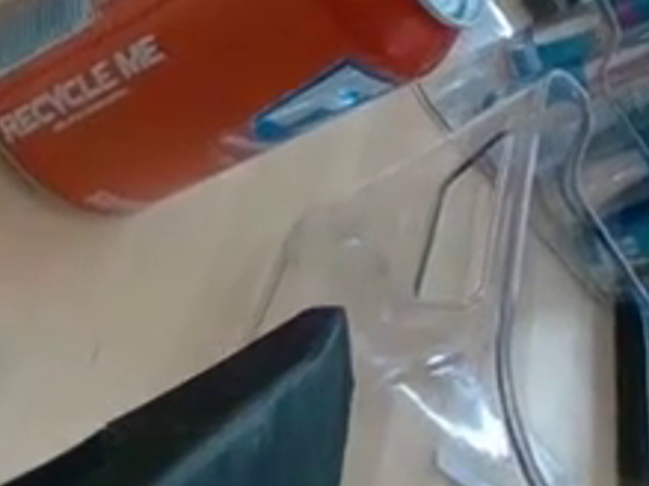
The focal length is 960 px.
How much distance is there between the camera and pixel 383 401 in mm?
363

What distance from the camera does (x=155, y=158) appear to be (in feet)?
0.82

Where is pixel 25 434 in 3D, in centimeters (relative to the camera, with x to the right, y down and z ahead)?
(-6.8, 4.4, 24.6)

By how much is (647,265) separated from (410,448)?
0.26 m

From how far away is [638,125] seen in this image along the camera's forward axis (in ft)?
1.56

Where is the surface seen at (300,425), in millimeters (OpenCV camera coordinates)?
(-2, 17, 92)

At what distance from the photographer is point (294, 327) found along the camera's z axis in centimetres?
10.2

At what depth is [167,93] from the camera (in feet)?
0.76

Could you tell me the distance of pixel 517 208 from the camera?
0.837ft

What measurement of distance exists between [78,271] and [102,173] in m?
0.03

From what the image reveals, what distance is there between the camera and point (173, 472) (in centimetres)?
7.2

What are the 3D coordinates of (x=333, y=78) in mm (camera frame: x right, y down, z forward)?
(3, -37, 221)

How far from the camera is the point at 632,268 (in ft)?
1.83

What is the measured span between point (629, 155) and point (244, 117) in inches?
12.51

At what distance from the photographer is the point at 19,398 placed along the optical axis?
248mm
